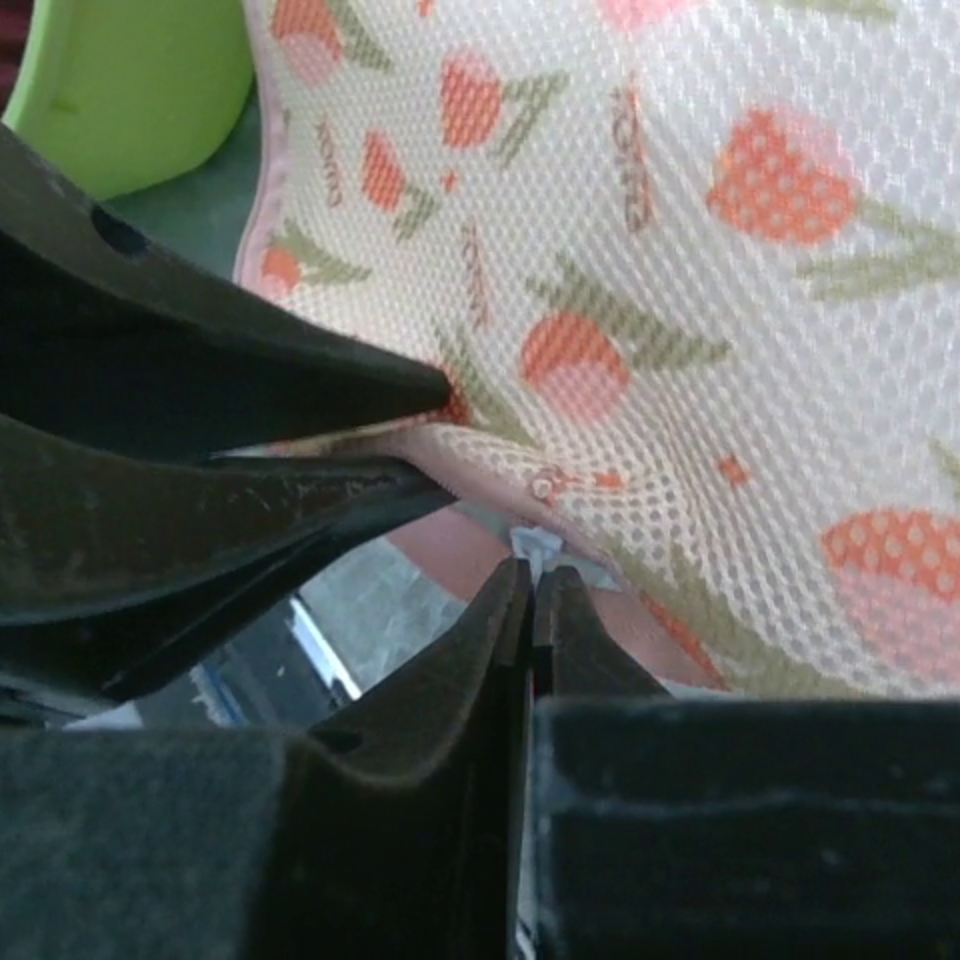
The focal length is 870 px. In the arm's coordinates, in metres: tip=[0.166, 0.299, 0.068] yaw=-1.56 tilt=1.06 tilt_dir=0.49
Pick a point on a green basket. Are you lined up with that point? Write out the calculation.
Green basket: at (125, 109)
Going straight down, the gripper lands at: (540, 584)
Offset right in the image ~ -0.182 m
Offset up in the image ~ 0.136 m
Image right, in the arm's axes = (cos(yaw), sin(yaw)) = (cos(-1.56), sin(-1.56)) = (0.011, -1.000)
Image up, in the arm's axes = (-sin(yaw), cos(yaw)) = (1.000, 0.011)
Move = offset right * image right + offset up * image up = -0.182 * (0.011, -1.000) + 0.136 * (1.000, 0.011) = (0.134, 0.183) m
Target = tip + move = (0.166, 0.299) + (0.134, 0.183) = (0.300, 0.482) m
Distance to move = sqrt(0.134**2 + 0.183**2) = 0.227 m
Lined up (within 0.02 m)? 0.227 >= 0.02, so no
